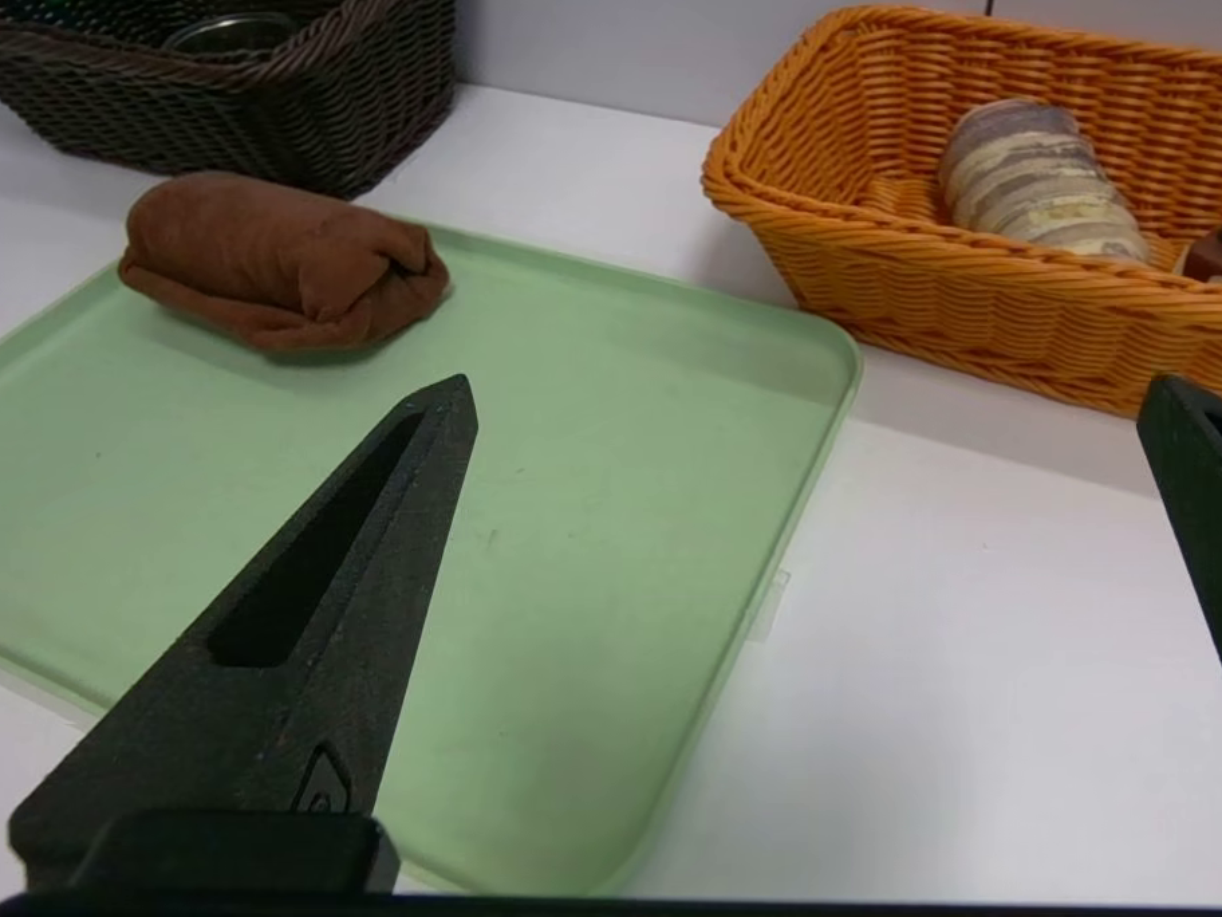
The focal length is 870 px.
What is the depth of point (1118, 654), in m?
0.297
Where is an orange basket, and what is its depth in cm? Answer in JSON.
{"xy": [1213, 128], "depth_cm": 41.1}
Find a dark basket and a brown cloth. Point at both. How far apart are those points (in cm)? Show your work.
Dark basket: pixel (302, 114), depth ≈ 43.2 cm
Brown cloth: pixel (296, 268), depth ≈ 36.6 cm
Offset across the image ≈ 9.6 cm
Depth offset = 43.2 - 36.6 = 6.6 cm
Distance = sqrt(offset across the image^2 + depth offset^2) = sqrt(9.6^2 + 6.6^2) = 11.6 cm
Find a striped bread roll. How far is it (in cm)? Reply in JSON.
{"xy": [1028, 191], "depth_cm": 38.3}
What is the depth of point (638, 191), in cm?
50.4
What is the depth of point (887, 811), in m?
0.263
